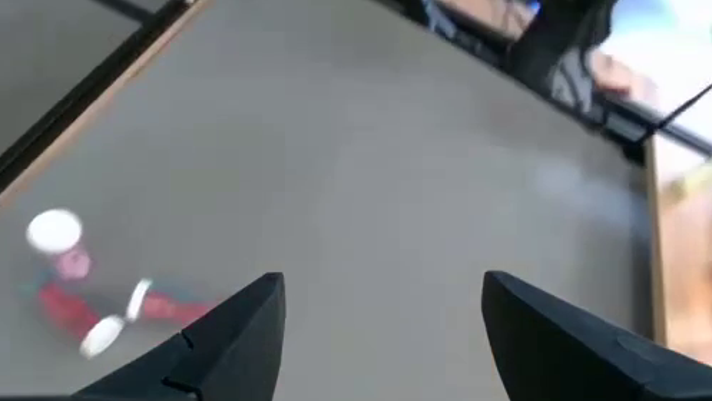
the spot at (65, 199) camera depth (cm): 34.0
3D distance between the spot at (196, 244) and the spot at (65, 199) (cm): 10.0
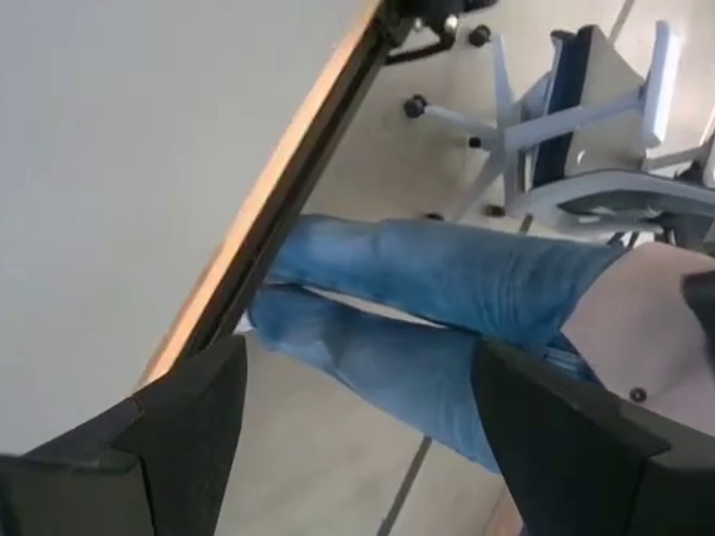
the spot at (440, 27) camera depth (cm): 25.4
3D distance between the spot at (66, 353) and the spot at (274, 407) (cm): 118.3
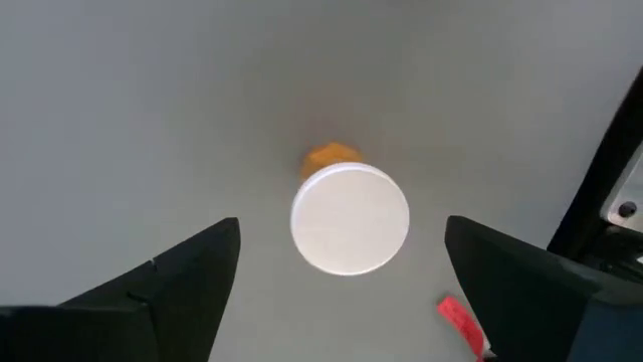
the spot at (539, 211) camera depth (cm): 19.3
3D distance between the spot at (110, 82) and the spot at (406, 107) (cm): 15.4
